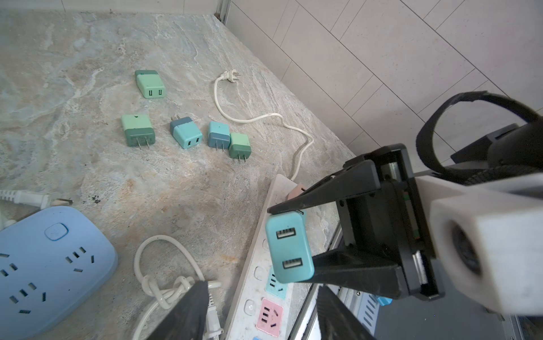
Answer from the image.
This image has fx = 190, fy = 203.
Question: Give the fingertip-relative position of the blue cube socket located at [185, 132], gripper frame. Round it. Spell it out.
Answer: five inches to the left, zero inches up, eleven inches forward

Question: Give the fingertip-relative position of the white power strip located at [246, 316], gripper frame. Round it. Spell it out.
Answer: one inch to the left, seven inches down, three inches forward

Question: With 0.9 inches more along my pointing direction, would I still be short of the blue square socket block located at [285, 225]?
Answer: yep

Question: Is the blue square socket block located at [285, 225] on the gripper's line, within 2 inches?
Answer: yep

